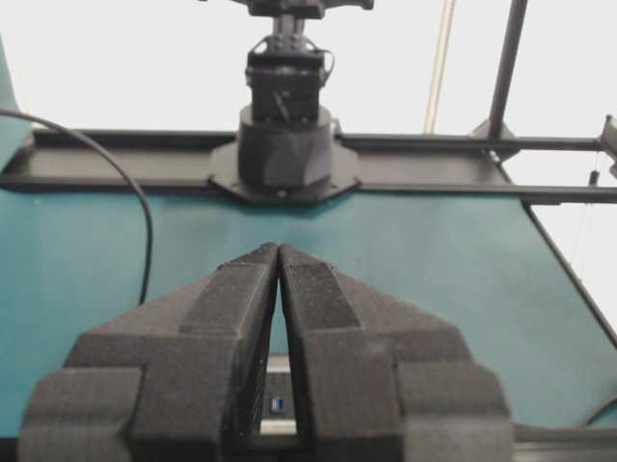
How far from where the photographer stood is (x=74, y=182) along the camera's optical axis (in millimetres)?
814

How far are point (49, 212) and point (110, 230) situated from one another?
9.6 centimetres

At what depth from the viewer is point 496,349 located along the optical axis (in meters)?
0.563

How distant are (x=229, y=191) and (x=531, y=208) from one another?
1.294 ft

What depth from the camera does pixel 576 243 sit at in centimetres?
73.8

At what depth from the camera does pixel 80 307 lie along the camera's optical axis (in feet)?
1.981

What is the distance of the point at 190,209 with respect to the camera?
778 millimetres

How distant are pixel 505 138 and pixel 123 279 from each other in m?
0.670

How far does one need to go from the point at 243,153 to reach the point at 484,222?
1.042 ft

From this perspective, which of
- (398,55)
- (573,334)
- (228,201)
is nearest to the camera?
(573,334)

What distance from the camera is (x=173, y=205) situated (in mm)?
787

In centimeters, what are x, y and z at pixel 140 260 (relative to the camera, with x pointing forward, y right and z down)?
(67.7, -17.3, 3.6)

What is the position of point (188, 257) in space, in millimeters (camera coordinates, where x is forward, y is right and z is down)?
(685, -121, 34)

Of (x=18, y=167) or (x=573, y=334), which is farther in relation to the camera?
(x=18, y=167)

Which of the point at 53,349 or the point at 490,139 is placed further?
the point at 490,139

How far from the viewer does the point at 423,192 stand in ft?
2.718

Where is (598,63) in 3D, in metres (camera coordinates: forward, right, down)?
(1.053, 0.520, -0.285)

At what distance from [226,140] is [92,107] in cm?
34.3

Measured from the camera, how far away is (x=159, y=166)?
2.907 ft

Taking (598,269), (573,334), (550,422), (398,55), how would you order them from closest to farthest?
(550,422)
(573,334)
(598,269)
(398,55)

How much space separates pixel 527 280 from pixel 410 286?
130 mm

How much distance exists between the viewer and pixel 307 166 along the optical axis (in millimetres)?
781
